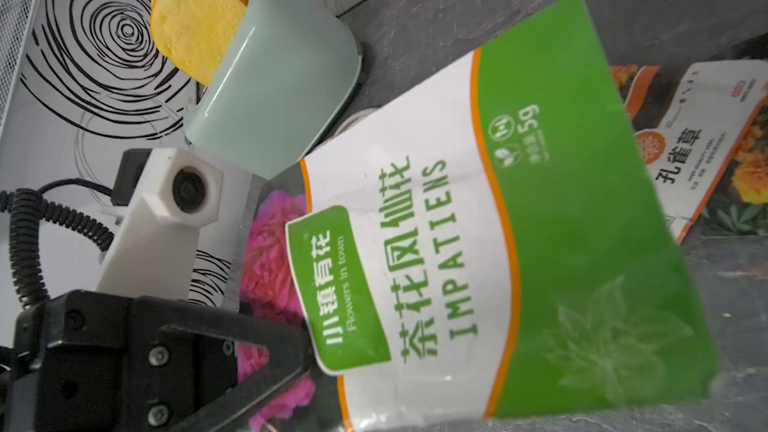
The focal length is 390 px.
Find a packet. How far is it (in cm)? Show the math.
Position in the image: (493, 281)
Edge pixels: (308, 322), (654, 189)
Apparent size = √((654 - 308)² + (322 - 189)²) = 371 px
Actual size ≈ 10.8 cm
Distance from the camera = focal length × actual size / apparent size = 390 × 10.8 / 371 = 11.4 cm
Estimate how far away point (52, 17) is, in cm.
59.8
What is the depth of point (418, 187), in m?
0.130
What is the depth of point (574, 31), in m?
0.113
